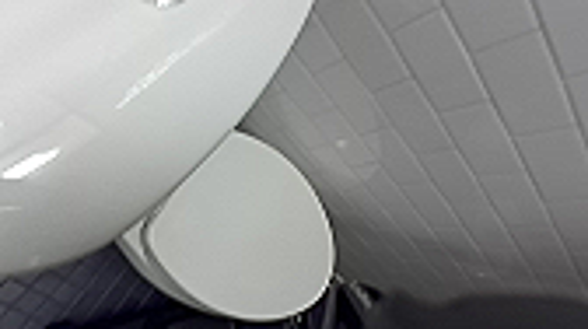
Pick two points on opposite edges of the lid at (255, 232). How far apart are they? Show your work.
True size: about 37.0 cm
Opposite edges: (184, 300), (306, 185)
Size in the image = sqrt((306 - 184)^2 + (300 - 185)^2) = 168 px
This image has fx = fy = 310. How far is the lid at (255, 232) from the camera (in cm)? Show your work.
Depth = focal length * true size / size in the image = 310 * 37.0 / 168 = 68.3 cm
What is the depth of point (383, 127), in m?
0.575
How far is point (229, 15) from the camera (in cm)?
23.7
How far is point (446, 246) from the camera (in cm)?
75.6
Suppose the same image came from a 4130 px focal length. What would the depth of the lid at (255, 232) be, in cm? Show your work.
Depth = focal length * true size / size in the image = 4130 * 37.0 / 168 = 909.6 cm
